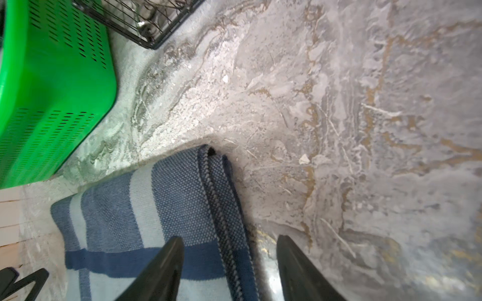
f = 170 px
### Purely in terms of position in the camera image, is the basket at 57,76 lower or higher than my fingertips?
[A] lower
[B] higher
B

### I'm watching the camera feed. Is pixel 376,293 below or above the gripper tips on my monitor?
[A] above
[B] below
B

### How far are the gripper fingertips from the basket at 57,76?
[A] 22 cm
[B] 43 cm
A

